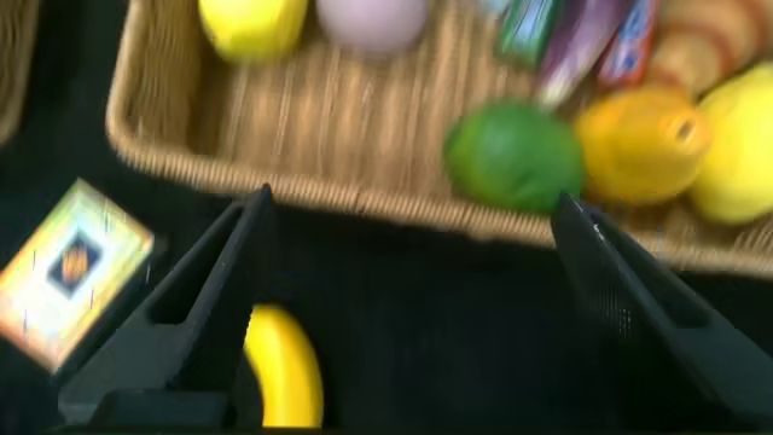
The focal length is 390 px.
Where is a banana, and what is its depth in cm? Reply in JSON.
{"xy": [278, 346], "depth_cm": 23.5}
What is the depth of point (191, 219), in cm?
26.3
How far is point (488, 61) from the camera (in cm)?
26.9
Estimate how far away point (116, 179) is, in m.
0.263
